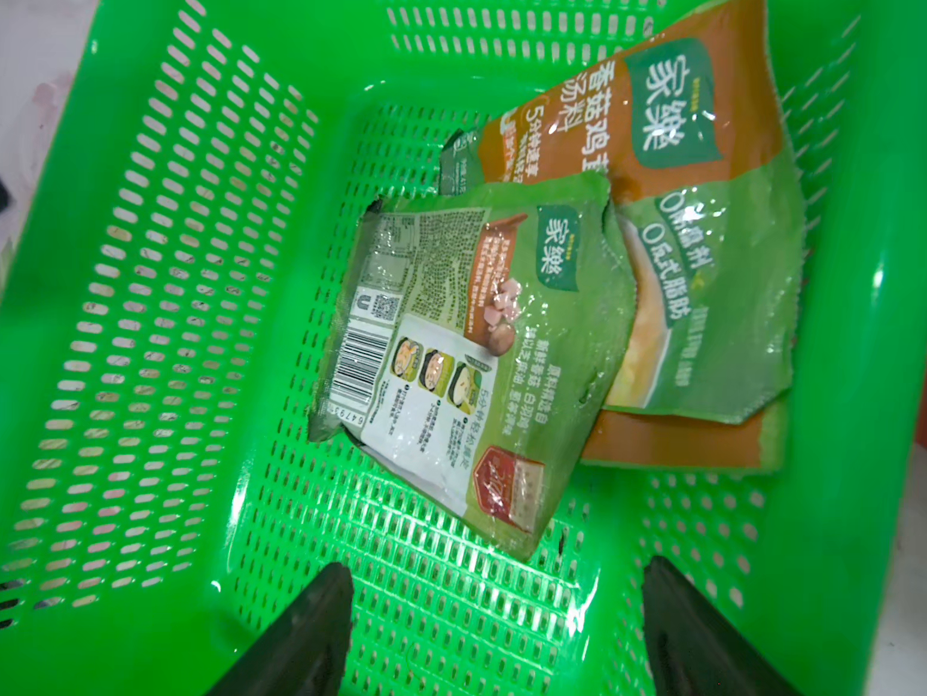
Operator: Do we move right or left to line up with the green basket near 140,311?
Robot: left
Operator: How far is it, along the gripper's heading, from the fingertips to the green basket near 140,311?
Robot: roughly 9.5cm
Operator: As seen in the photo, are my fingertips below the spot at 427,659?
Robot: no
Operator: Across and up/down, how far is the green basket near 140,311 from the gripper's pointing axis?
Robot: left: 15.1cm, up: 2.6cm
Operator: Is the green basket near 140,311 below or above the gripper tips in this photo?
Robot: above
